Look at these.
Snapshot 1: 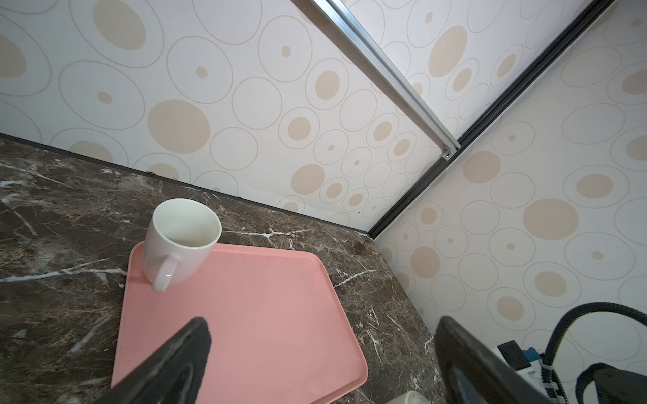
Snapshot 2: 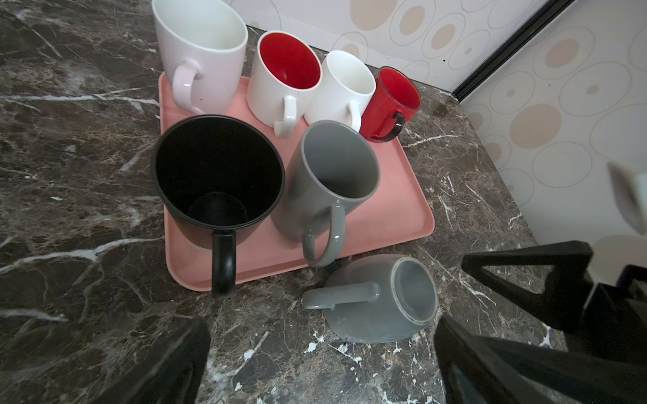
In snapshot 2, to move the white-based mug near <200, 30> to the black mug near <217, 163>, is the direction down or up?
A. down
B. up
A

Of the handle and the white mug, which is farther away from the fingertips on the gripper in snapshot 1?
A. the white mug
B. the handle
A

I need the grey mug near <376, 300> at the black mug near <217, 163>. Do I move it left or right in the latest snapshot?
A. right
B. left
B

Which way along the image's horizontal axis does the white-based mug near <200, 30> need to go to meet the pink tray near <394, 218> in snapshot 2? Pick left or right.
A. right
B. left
A

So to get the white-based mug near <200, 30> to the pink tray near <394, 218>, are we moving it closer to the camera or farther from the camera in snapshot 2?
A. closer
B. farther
B

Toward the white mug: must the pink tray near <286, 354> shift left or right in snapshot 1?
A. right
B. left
B

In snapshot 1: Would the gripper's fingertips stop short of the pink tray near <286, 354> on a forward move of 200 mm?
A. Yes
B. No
B

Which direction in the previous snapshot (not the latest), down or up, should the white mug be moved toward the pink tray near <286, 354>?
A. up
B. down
B

